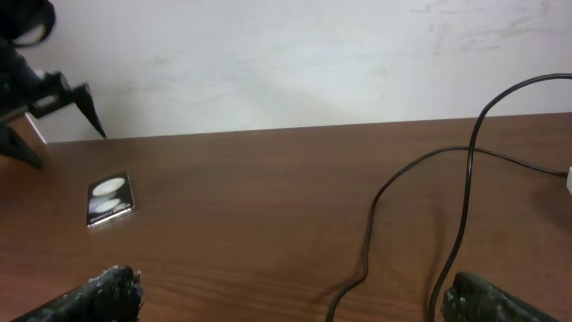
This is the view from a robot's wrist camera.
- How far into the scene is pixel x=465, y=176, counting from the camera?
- I'd say 41.1 cm.
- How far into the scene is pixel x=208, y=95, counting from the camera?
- I'd say 70.5 cm.
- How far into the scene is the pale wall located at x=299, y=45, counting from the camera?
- I'd say 58.8 cm.
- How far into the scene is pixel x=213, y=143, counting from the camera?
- I'd say 68.9 cm.
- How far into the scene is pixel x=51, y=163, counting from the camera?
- I'd say 80.8 cm.
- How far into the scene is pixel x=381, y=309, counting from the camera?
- I'd say 27.4 cm.
